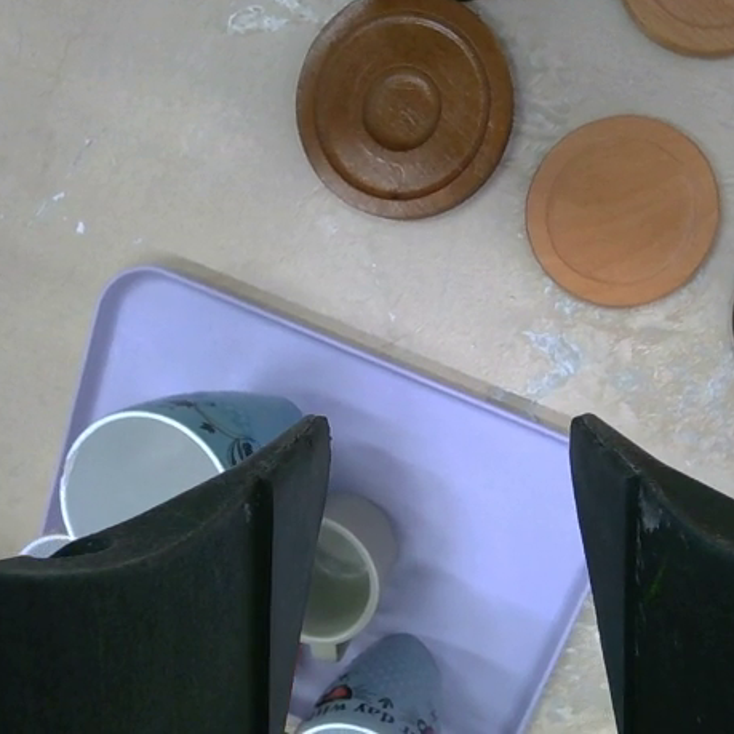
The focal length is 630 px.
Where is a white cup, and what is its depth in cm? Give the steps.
Location: (349, 514)
Edges: (333, 662), (367, 500)
Size in pixels = √((367 - 333)² + (662 - 500)²) = 166 px
Actual size ≈ 8.2 cm
Distance = focal length · actual size / size in pixels = 630 · 8.2 / 166 = 31.1 cm
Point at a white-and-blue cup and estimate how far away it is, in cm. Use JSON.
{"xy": [152, 450], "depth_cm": 28.0}
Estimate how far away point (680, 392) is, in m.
0.313
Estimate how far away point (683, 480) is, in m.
0.101
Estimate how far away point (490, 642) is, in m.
0.348
